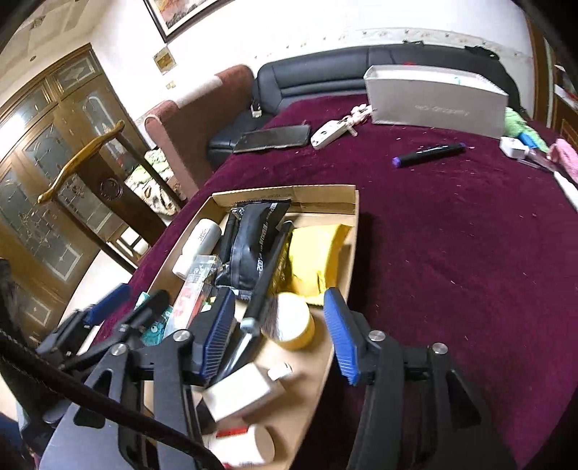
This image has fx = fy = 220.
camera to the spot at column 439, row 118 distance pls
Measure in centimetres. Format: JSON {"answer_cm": 27.7}
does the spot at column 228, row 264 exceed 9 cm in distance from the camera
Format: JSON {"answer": true}
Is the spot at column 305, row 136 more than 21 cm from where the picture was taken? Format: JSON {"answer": true}
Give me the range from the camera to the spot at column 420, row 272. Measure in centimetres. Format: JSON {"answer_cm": 17.2}
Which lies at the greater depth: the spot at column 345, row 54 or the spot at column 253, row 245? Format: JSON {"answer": "spot at column 345, row 54"}
